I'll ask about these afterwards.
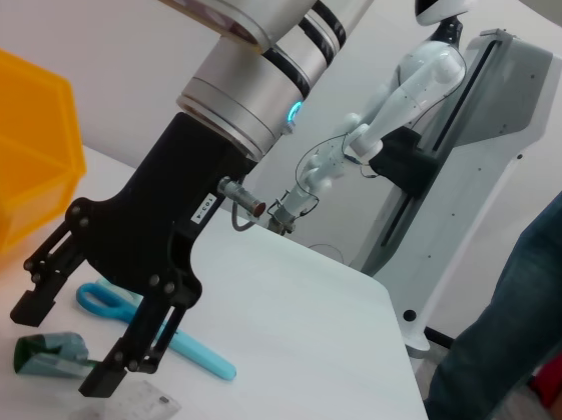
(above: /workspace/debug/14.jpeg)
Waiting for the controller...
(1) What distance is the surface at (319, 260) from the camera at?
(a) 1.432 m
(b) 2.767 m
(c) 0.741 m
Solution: c
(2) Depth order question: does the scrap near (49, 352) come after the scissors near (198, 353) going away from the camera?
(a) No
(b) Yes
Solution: a
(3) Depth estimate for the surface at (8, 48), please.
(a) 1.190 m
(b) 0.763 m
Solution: b
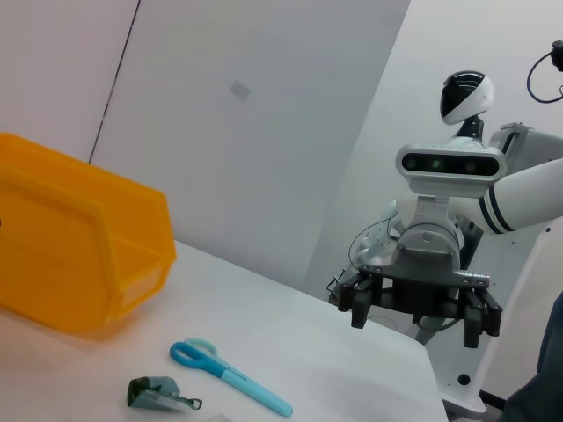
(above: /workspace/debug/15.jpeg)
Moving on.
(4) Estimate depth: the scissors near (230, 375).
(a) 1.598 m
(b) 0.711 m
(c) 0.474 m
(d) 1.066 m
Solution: c
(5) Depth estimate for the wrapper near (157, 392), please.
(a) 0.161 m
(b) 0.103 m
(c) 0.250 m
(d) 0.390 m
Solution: d
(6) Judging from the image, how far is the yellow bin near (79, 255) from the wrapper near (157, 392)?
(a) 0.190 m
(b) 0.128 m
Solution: b
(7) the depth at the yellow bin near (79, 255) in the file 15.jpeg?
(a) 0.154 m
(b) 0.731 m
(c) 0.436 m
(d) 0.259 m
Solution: c
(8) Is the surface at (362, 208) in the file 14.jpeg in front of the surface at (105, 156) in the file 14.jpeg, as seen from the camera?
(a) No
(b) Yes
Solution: a
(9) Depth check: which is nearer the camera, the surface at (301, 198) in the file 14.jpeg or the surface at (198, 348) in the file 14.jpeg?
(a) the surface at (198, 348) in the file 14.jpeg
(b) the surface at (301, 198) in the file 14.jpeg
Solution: a
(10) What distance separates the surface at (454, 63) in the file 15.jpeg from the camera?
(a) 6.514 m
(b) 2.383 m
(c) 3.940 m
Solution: b
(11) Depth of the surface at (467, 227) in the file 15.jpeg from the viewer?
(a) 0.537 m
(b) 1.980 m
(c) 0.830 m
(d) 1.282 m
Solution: b
